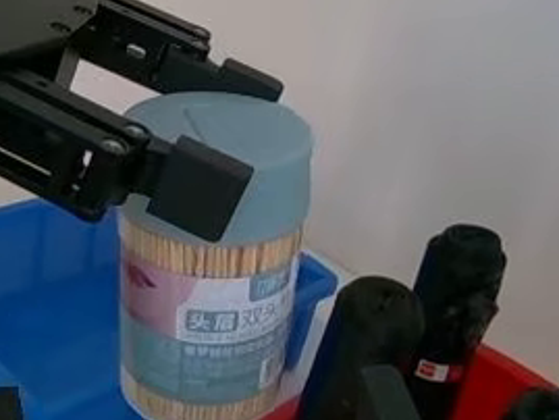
Prompt: When you look at this picture and think about how far things are from the camera, which would you say is nearer, the held jar near column 213, row 273 or the spot at pixel column 435, row 140?
Response: held jar near column 213, row 273

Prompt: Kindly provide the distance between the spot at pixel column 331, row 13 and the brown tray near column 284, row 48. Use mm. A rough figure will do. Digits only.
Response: no brown tray visible

